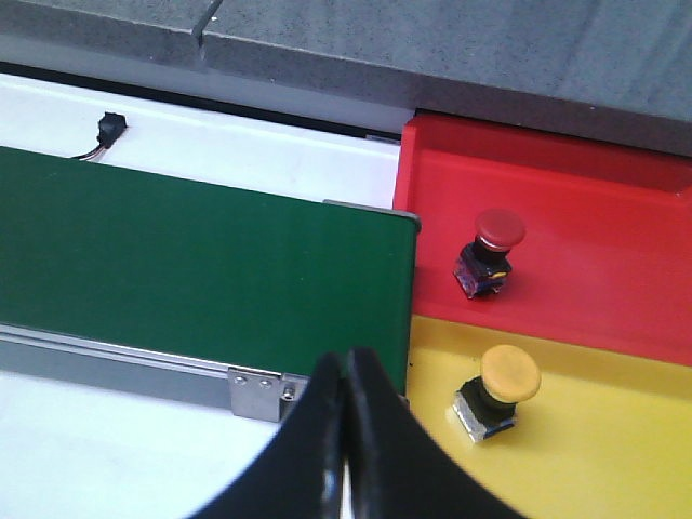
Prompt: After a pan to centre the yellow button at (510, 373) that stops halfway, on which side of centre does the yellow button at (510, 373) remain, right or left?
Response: right

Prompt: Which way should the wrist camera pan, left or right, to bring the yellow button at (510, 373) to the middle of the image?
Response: right

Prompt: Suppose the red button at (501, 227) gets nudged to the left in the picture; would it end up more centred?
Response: yes

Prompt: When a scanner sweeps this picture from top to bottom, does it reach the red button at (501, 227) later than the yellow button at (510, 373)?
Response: no

